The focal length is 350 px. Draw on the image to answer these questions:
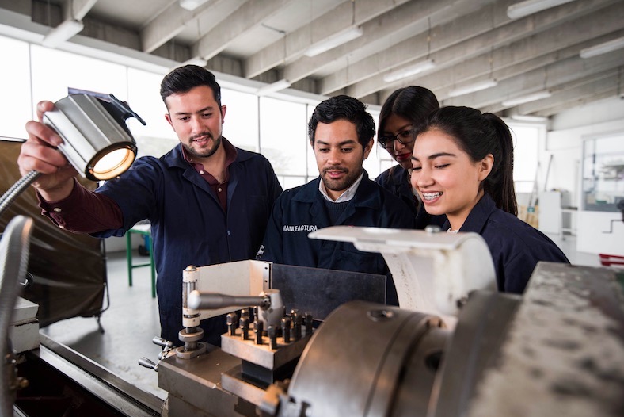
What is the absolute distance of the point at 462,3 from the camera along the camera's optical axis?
5.11 metres

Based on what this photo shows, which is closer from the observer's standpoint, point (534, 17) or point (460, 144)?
point (460, 144)

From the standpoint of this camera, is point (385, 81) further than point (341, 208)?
Yes

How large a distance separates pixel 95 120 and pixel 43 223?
9.48 feet

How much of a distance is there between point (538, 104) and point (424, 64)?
21.5ft

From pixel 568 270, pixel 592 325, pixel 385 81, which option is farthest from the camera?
pixel 385 81

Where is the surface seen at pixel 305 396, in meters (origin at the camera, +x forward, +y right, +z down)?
(0.43, -0.01, 0.23)

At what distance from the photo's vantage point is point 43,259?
2.91 meters

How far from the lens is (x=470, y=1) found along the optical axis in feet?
16.7

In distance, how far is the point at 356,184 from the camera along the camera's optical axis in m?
1.54

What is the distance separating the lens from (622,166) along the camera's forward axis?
584 cm

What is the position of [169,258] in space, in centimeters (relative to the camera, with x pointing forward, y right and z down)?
(146, -59, 21)

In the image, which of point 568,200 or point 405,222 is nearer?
point 405,222

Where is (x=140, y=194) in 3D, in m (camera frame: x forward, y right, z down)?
(1.36, -0.66, -0.05)

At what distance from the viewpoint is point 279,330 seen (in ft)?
2.26

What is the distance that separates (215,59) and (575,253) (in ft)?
24.8

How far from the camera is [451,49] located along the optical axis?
21.3 feet

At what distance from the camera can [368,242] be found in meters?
0.48

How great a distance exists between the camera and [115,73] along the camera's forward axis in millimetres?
5428

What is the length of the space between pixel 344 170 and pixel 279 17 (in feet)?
16.0

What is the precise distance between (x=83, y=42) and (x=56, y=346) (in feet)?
16.4

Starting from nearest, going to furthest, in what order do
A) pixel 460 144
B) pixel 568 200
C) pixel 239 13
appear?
1. pixel 460 144
2. pixel 239 13
3. pixel 568 200

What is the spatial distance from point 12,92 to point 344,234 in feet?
18.7
